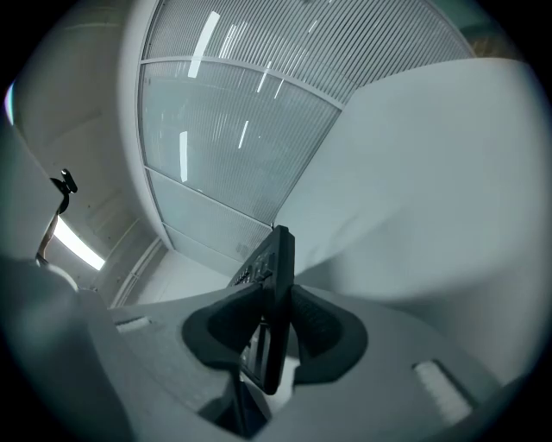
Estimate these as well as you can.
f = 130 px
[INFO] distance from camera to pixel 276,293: 3.5 in.
